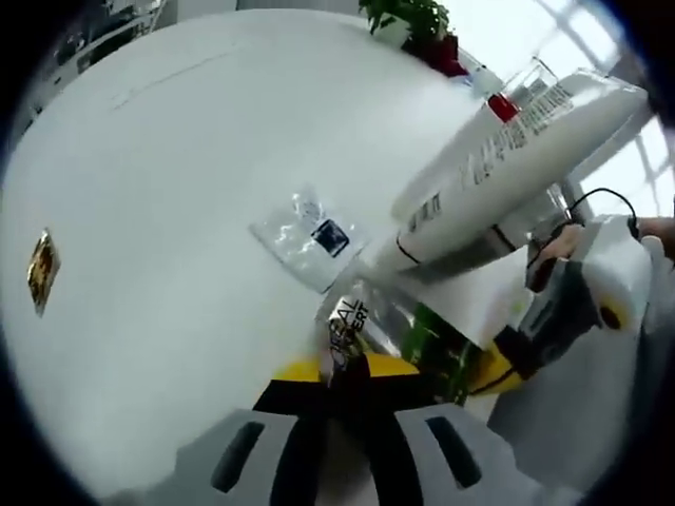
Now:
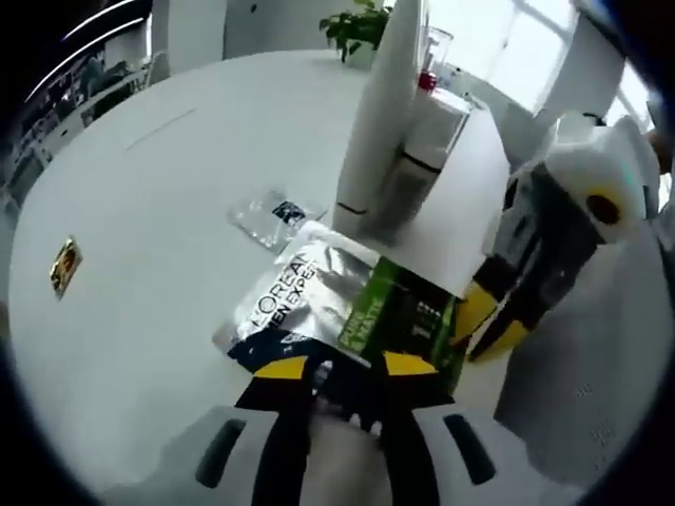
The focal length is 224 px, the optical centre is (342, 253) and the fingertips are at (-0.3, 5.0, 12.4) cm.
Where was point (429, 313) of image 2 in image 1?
[451, 358]
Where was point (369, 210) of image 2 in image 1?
[426, 261]
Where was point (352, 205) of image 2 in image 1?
[414, 253]
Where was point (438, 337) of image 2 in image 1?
[454, 376]
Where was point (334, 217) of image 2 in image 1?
[381, 253]
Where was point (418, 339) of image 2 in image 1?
[440, 379]
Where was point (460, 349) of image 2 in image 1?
[468, 387]
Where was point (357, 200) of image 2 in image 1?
[424, 254]
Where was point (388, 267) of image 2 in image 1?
[424, 312]
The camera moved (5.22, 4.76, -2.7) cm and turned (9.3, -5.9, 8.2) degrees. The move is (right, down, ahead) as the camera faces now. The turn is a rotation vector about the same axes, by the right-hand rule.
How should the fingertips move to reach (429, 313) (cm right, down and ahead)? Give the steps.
Match in image 1: (451, 358)
Lens distortion: too large to triangulate
Estimated depth ≈ 14.6 cm
Right of the camera ≈ 6.2 cm
Down from the camera ≈ 4.3 cm
From the fingertips = (right, down, depth) - fingertips = (6.2, 4.3, 14.6) - (-0.3, 5.0, 12.4) = (6.5, -0.7, 2.2) cm
Would the fingertips close on that exact spot? no
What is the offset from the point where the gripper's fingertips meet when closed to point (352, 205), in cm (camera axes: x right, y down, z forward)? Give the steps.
Match in image 1: (414, 253)
Lens distortion: small
Without the rotation = (414, 253) rotated by (-9.3, 5.9, -8.2) degrees = (443, 278)
Disparity in x = 443 - 352 = 91 px
Pixels from centre = 443 - 342 = 101 px
Depth = (focal length · move right - pixels from centre · move ahead) / disparity = (224 · 5.22 - 101 · (-2.7)) / 91 = (1169.28 - (-272.7)) / 91 = 1441.98 / 91 = 15.8 cm
Right of the camera = (x - centre x) · depth / focal length = (352 - 342) · 15.8 / 224 = 0.7 cm
Down from the camera = (y - centre y) · depth / focal length = (205 - 253) · 15.8 / 224 = -3.4 cm
From the fingertips = (right, down, depth) - fingertips = (0.7, -3.4, 15.8) - (-0.3, 5.0, 12.4) = (1.0, -8.4, 3.4) cm
Would the fingertips close on that exact spot? no
